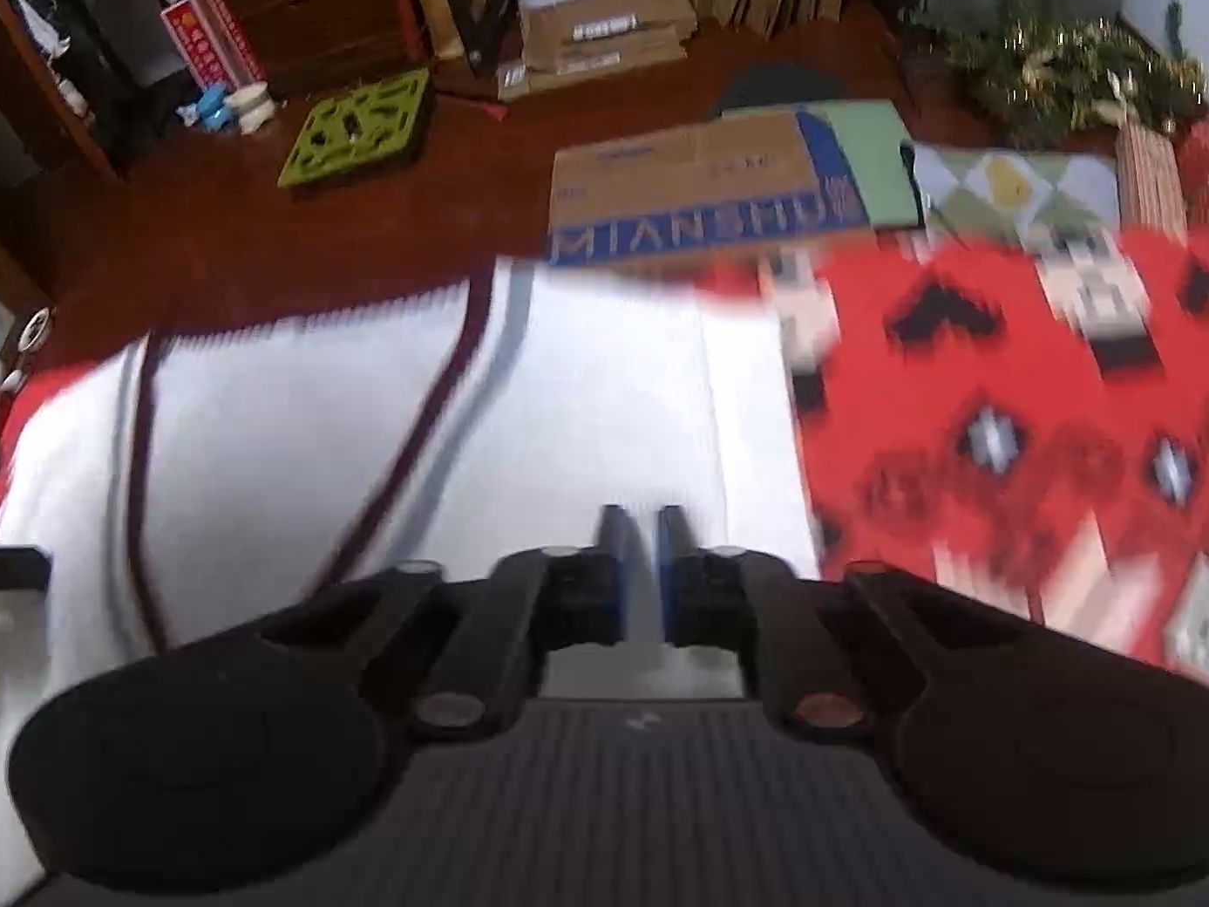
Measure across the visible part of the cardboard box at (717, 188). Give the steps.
Physical size ≈ 46.1 cm
Opposite edges: (551, 211), (851, 171)
Size in the image = √((851 − 551)² + (211 − 171)²) = 303 px
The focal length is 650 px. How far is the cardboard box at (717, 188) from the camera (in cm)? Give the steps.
Distance = focal length × physical size ÷ size in the image = 650 × 46.1 ÷ 303 = 98.9 cm
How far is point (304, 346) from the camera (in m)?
0.216
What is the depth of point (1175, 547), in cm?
13.3
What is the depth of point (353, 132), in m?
1.128
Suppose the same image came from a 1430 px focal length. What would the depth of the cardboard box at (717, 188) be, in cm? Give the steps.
Distance = focal length × physical size ÷ size in the image = 1430 × 46.1 ÷ 303 = 217.6 cm
